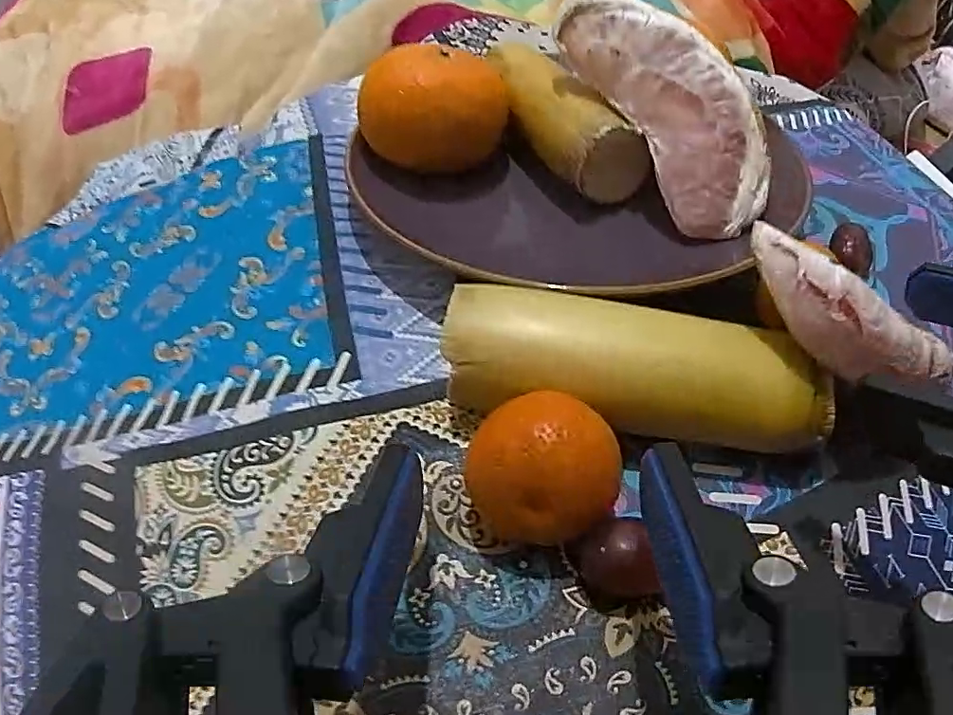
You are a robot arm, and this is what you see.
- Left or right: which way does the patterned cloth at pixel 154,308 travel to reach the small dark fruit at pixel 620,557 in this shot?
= right
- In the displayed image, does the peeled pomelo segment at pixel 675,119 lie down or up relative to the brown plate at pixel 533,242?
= up
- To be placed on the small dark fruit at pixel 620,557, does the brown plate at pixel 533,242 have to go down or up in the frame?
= down
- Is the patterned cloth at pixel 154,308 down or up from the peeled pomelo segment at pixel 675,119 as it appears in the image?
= down
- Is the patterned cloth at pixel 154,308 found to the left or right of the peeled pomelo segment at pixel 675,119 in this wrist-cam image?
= left
